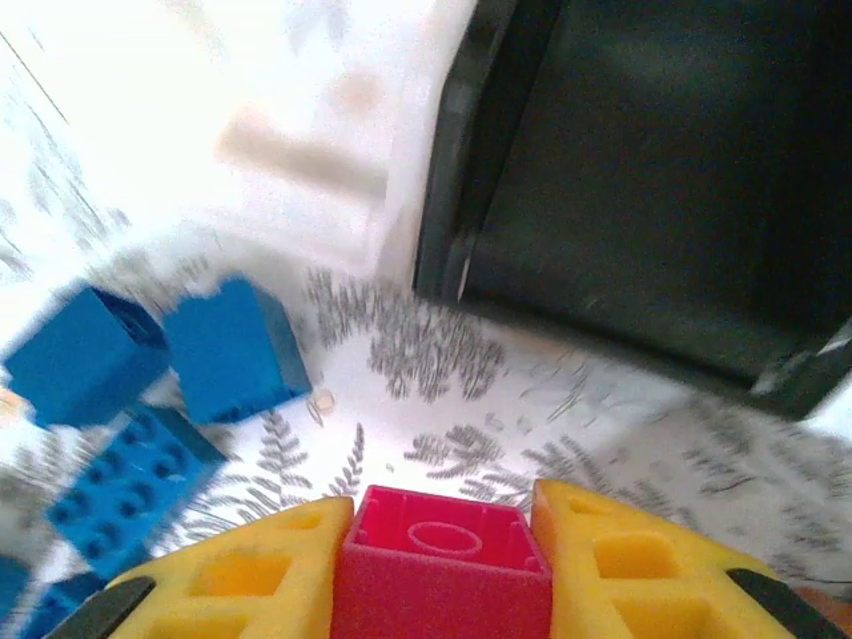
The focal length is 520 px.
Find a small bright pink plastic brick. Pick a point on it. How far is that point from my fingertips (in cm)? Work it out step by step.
Where the fingertips would meet: pixel (436, 517), depth: about 9.3 cm
Small bright pink plastic brick: pixel (439, 579), depth: about 6.8 cm
Forward = object depth - fingertip depth = 6.8 - 9.3 = -2.5 cm
Right of the fingertips: about 0.0 cm
Down from the fingertips: about -0.1 cm
Distance = sqrt(forward^2 + right^2 + down^2) = sqrt((-2.5)^2 + 0.0^2 + (-0.1)^2) = 2.5 cm
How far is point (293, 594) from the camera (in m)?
0.060
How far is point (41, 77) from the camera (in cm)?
23.4
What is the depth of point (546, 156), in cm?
19.9
